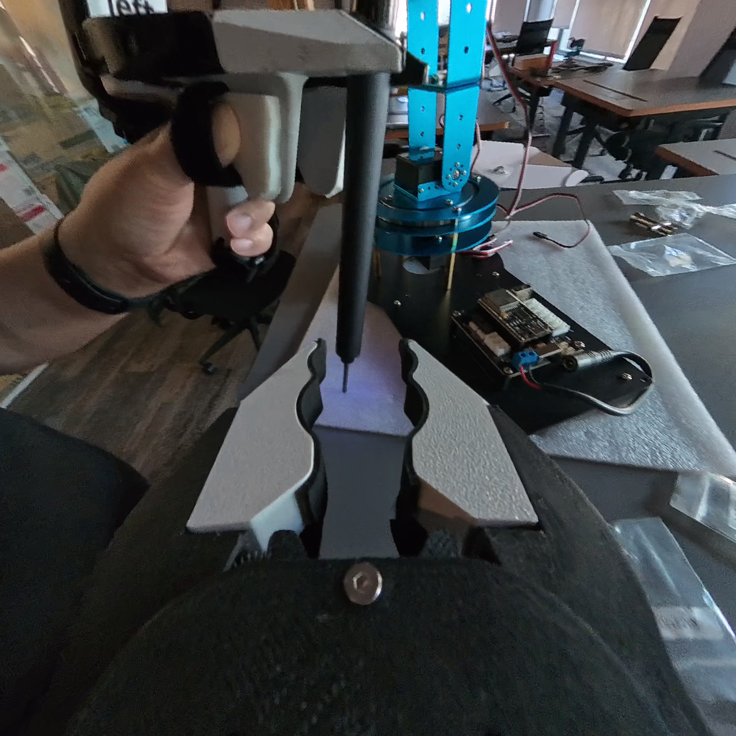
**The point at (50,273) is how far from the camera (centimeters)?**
Close to 19.2 cm.

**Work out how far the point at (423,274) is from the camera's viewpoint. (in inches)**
About 12.2 in from the camera.

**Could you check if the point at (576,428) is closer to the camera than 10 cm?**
No.

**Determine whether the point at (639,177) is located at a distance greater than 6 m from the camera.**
No.

